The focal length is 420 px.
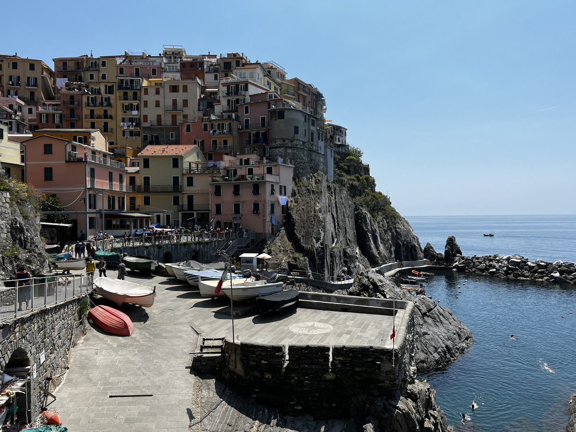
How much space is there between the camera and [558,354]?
3444 centimetres

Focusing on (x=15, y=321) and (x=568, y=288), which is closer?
(x=15, y=321)

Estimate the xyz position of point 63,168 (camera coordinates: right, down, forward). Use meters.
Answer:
(-21.82, -4.64, 40.59)

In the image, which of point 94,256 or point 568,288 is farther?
point 568,288

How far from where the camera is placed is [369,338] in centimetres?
1441

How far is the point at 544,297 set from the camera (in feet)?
193

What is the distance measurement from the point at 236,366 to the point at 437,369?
2118 centimetres

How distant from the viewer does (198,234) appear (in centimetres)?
4300

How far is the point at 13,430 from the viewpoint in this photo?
11.0 metres

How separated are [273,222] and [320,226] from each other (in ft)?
23.2

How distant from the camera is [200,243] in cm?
4225

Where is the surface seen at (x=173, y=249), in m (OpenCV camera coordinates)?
(-10.77, 3.14, 39.28)

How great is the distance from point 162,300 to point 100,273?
13.4ft

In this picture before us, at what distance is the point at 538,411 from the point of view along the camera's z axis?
81.0 feet

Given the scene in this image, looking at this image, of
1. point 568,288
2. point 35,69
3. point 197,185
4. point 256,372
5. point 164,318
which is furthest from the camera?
point 35,69

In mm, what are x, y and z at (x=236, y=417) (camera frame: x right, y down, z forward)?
(-1515, 5966, 12367)

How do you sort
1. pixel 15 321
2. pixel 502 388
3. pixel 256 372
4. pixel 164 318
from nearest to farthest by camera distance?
pixel 15 321, pixel 256 372, pixel 164 318, pixel 502 388

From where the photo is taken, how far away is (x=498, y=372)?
29828mm

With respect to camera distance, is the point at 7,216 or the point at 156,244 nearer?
the point at 7,216

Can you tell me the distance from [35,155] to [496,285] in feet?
221

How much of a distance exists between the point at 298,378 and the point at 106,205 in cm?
3716

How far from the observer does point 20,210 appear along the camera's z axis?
67.8ft

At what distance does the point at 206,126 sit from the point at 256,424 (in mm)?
57694
